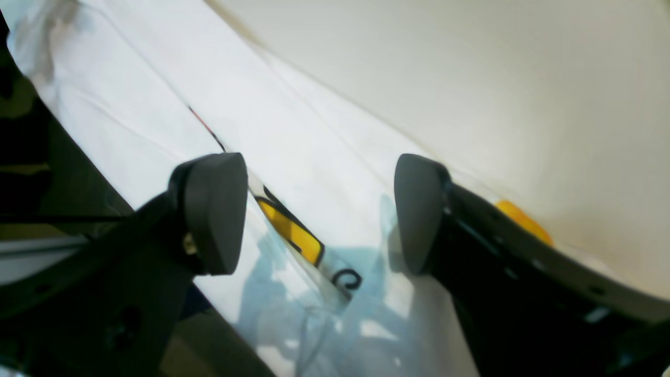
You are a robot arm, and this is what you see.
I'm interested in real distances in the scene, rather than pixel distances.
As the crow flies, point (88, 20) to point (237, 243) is 0.39 m.
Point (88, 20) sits 0.32 m from the camera.
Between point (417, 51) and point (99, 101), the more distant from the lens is point (99, 101).
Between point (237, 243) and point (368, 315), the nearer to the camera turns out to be point (237, 243).
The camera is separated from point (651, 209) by 0.16 m.
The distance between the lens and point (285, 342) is 0.20 m.
